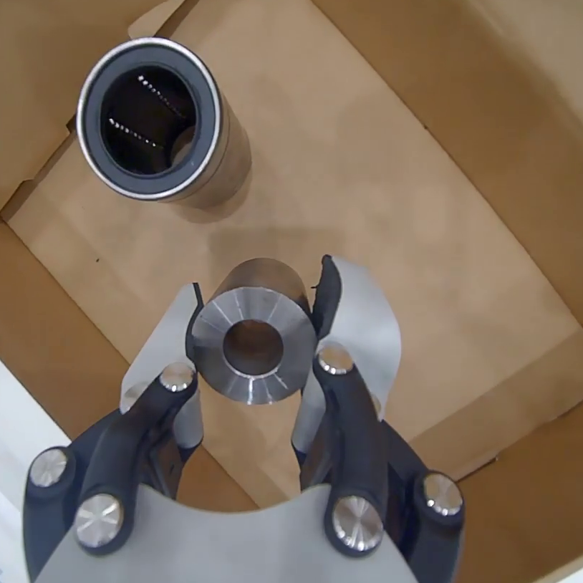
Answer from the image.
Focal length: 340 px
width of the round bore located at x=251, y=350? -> Approximately 1.8 cm.
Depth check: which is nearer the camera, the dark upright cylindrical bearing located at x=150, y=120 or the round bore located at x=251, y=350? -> The round bore.
